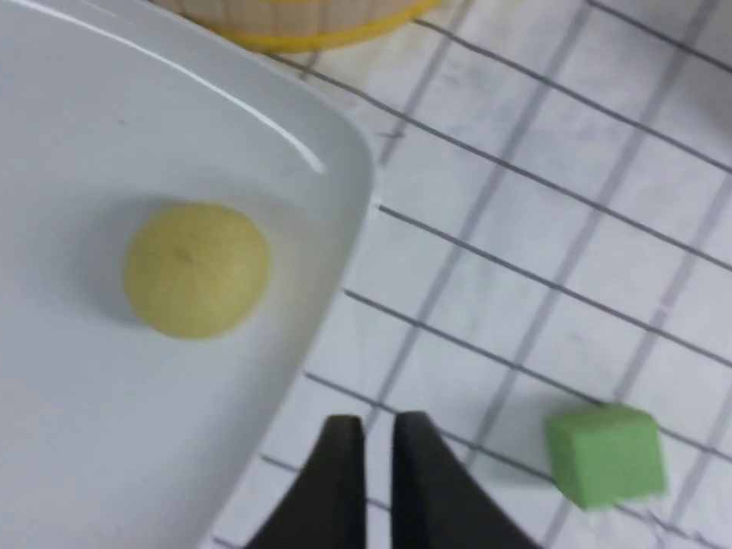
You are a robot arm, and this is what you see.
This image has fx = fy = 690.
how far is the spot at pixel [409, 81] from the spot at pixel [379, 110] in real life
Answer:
1.8 centimeters
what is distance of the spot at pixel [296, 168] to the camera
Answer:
29.1 centimeters
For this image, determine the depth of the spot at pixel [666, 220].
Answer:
31.4 centimeters
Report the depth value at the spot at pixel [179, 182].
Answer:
29.2 centimeters
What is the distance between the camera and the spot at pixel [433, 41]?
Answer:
30.9 centimeters
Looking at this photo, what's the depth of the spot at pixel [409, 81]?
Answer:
30.8 centimeters
